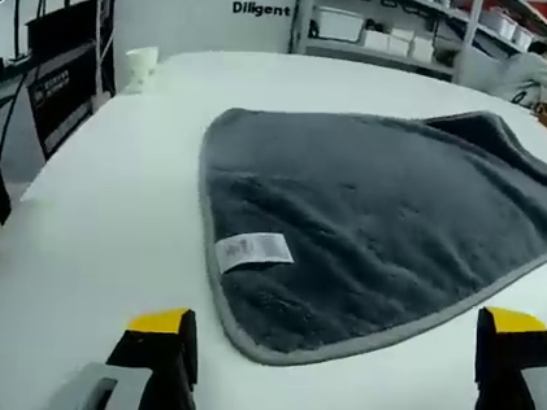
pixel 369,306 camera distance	16 cm
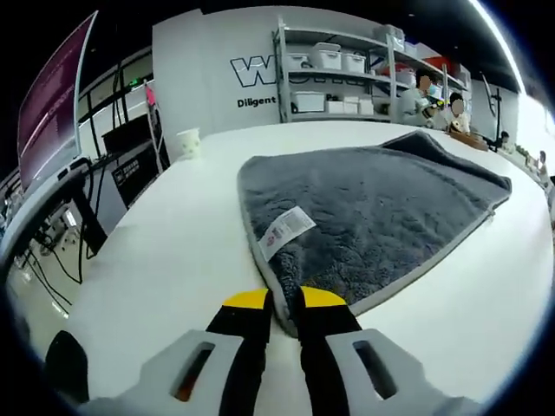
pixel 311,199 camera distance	21 cm
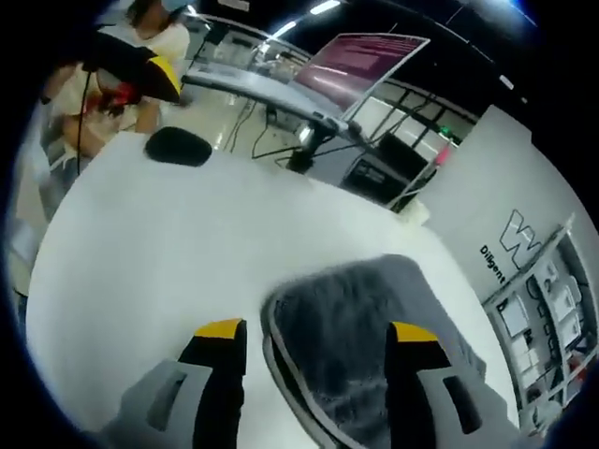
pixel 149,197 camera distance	15 cm
